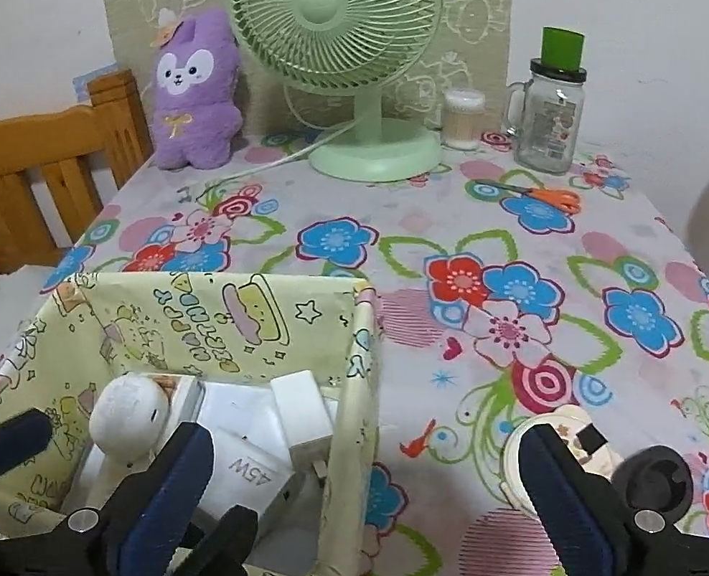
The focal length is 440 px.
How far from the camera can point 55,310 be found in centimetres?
22.4

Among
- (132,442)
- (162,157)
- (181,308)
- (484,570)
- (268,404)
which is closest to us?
(484,570)

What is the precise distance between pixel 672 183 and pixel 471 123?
0.442 m

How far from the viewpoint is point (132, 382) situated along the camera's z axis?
9.25 inches

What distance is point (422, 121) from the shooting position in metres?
0.629

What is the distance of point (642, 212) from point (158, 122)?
63.6 cm

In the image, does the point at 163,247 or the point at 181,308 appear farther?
the point at 163,247

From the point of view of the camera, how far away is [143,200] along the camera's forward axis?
512 mm

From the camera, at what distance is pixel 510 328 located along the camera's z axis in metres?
0.318

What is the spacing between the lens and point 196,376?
0.275 meters

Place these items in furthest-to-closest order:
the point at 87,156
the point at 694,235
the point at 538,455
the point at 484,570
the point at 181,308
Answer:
the point at 694,235 > the point at 87,156 > the point at 181,308 > the point at 484,570 > the point at 538,455

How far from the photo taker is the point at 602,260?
1.253ft

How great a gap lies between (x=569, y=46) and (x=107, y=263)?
0.569 meters

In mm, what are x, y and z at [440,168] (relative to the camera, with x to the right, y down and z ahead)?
(104, -147, 523)

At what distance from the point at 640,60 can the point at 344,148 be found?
494 millimetres

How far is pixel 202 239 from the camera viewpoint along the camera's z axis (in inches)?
17.02

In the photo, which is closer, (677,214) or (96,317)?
(96,317)

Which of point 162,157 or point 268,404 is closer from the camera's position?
point 268,404

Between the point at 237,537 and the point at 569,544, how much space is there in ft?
0.278

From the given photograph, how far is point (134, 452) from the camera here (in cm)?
21.3

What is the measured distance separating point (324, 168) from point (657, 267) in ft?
1.299

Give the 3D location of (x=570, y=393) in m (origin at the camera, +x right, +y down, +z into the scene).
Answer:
(0.149, 0.071, 0.273)

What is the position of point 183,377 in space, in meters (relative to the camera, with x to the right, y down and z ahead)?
(-0.109, 0.056, 0.263)
